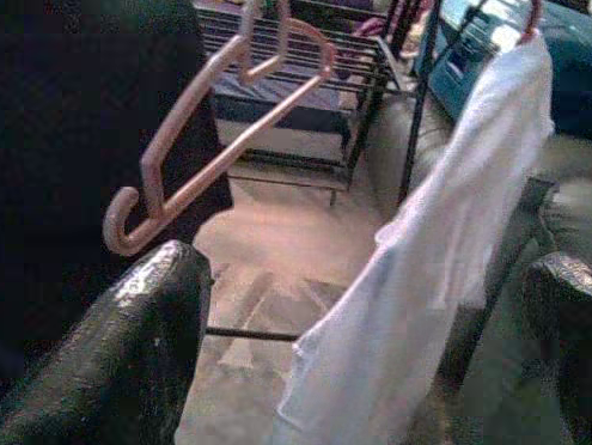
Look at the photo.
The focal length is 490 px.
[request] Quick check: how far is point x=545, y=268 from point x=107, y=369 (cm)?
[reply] 7.8
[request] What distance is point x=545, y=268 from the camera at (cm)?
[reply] 9.0
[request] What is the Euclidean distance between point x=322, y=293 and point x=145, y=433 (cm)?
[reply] 101.7
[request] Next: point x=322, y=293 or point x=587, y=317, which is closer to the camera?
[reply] point x=587, y=317
